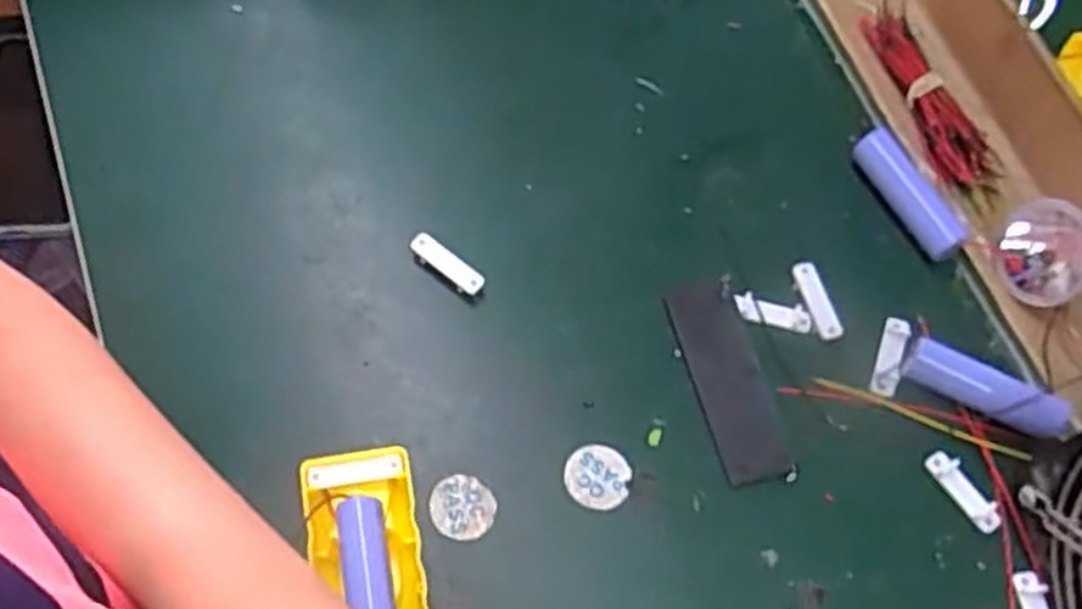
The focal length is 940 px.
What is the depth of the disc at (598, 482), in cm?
38.7
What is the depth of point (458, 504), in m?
0.38
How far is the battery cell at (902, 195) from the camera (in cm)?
43.1
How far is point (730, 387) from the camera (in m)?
0.40
